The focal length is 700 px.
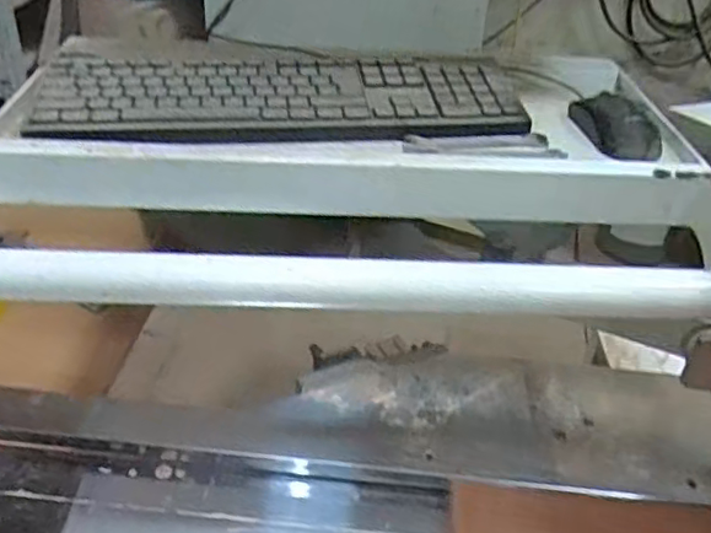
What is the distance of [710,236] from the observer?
56.3cm

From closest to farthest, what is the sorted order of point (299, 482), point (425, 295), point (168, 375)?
point (425, 295)
point (299, 482)
point (168, 375)

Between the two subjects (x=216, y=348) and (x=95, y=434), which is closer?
(x=95, y=434)

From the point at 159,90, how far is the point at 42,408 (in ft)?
0.995

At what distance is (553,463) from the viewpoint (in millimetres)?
629

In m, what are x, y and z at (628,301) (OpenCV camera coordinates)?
(0.201, 0.026, 0.521)

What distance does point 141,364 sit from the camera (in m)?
2.168

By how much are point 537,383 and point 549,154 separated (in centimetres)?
24.2

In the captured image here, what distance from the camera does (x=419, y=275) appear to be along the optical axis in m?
0.529

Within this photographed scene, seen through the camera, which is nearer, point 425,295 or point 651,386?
point 425,295

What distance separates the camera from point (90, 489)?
1.974ft

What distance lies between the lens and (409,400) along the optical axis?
0.675 metres

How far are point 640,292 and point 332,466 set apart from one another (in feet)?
0.977

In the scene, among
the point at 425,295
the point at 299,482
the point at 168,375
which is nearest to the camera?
the point at 425,295

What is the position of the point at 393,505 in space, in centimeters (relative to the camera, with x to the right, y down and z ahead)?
(3.2, 20.3, 59.8)

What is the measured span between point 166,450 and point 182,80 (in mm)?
331

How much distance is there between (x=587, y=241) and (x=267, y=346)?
53.79 inches

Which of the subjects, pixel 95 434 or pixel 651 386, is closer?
pixel 95 434

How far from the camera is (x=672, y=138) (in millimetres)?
628

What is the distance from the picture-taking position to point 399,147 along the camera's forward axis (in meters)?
0.586

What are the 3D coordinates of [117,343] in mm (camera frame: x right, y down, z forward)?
(-291, 94, 854)

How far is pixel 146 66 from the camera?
0.628m

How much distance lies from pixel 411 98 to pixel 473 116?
0.186ft
